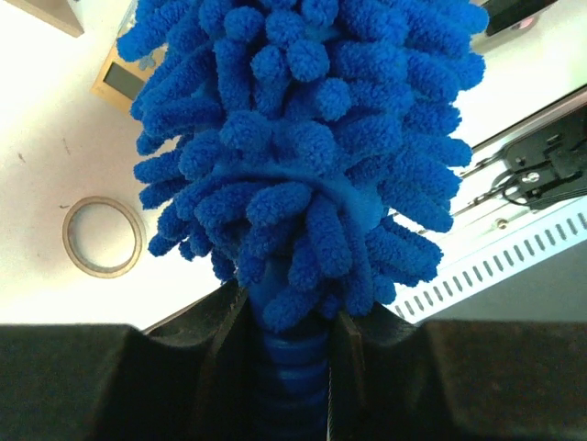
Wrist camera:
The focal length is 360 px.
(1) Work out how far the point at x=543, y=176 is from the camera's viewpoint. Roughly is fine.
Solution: about 34 centimeters
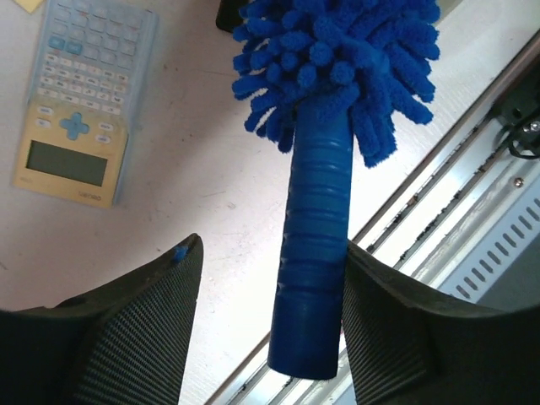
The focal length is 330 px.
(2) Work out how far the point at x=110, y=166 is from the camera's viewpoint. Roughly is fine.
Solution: about 26 centimeters
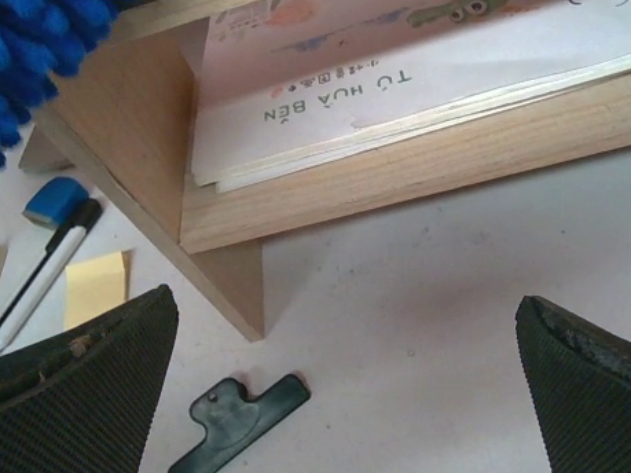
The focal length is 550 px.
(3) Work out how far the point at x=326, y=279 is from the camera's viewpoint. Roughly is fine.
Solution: about 40 centimeters
